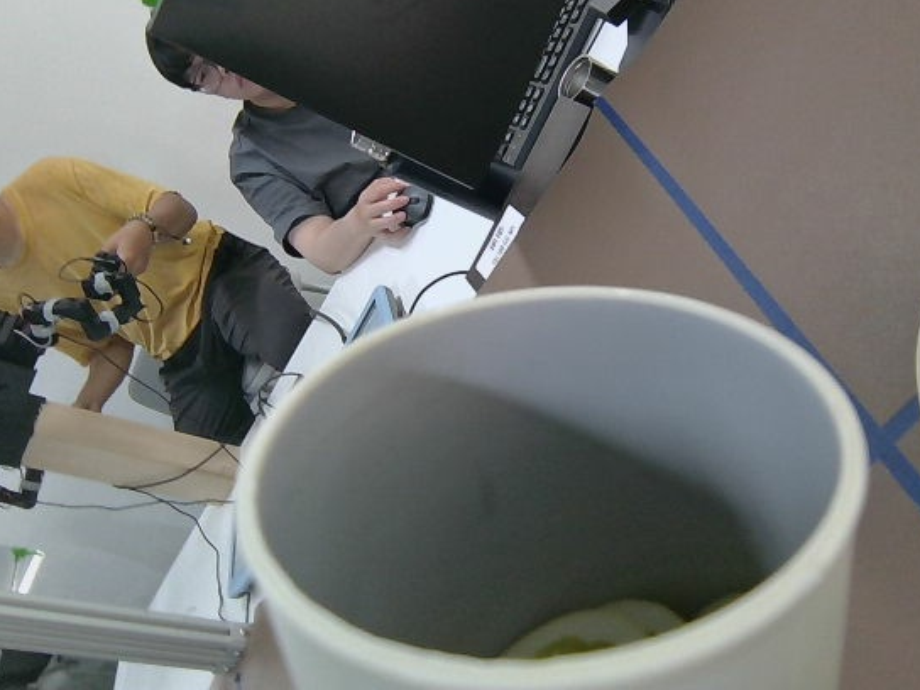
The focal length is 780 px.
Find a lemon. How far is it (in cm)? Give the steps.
Location: (601, 631)
Opposite edges: (505, 652), (670, 609)
Size in the image = √((670 − 505)² + (652 − 609)²) = 171 px
Actual size ≈ 3.3 cm
Depth = focal length × actual size ÷ size in the image = 780 × 3.3 ÷ 171 = 15.1 cm
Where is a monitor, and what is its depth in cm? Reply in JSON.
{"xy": [408, 12], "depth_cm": 68.7}
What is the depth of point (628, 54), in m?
0.818
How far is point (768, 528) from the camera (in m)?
0.120
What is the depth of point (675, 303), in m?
0.118
